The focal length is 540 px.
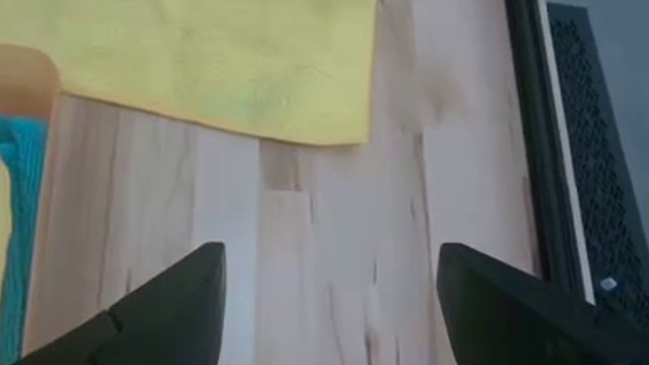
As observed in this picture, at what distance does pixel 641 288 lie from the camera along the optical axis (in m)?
0.815

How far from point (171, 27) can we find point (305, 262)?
195 millimetres

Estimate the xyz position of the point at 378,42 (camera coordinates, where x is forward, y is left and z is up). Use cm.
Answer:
(44.8, -4.4, 11.5)

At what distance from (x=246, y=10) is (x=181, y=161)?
0.426ft

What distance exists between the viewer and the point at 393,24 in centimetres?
45.9

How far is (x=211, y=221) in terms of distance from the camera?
1.184 ft

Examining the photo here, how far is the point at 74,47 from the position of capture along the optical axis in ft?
1.184

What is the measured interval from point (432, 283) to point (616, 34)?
177.8 cm

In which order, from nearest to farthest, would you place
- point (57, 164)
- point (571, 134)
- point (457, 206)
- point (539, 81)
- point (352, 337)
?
point (57, 164) → point (352, 337) → point (457, 206) → point (539, 81) → point (571, 134)

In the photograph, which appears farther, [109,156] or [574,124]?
[574,124]

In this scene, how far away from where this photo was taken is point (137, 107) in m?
0.365

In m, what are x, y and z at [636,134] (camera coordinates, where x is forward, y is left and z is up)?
(1.742, -0.959, 0.149)

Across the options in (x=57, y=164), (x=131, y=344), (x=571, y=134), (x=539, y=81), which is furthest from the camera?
(x=571, y=134)

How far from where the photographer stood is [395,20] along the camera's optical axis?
18.09 inches

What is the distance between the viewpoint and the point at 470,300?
0.308 feet

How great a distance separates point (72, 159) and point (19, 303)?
0.332ft

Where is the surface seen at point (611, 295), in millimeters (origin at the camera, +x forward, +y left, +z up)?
(794, -400, -158)

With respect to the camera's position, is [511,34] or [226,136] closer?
[226,136]

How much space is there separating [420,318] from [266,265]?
0.385 feet

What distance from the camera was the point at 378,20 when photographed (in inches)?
17.88

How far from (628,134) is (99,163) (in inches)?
69.17

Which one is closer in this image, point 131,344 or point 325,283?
point 131,344

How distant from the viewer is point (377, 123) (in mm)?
426
